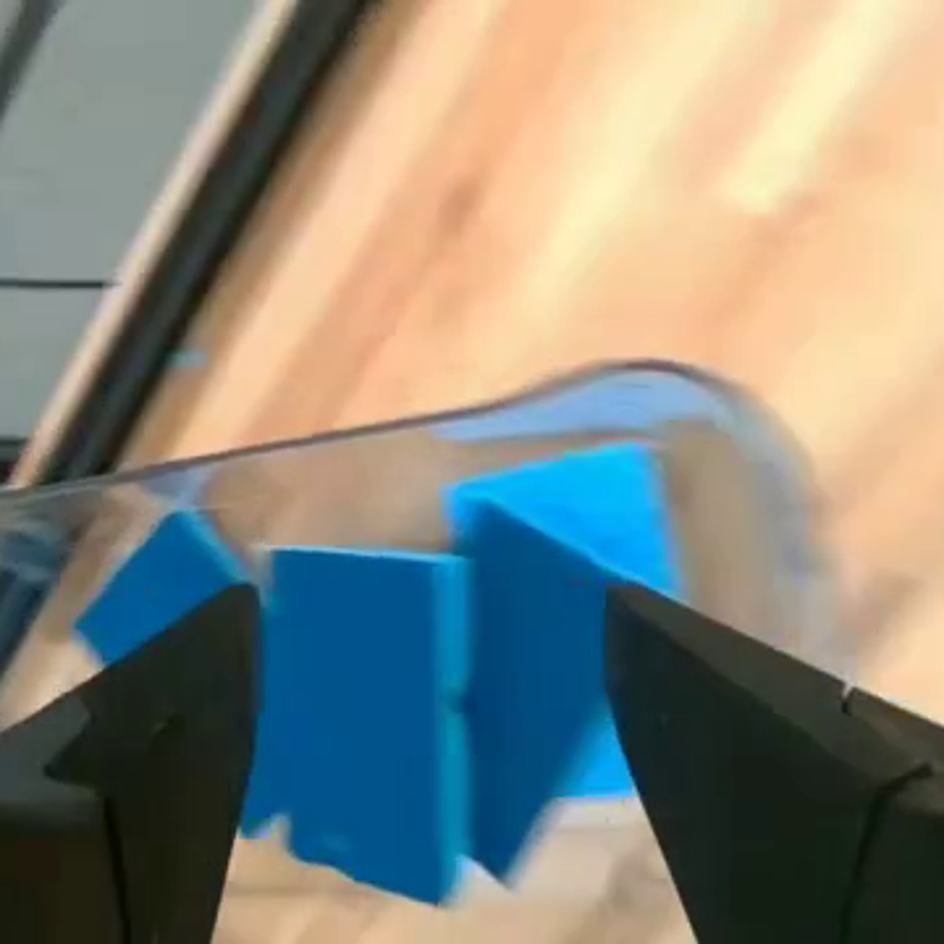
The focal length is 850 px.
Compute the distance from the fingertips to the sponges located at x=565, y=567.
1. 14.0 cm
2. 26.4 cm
1
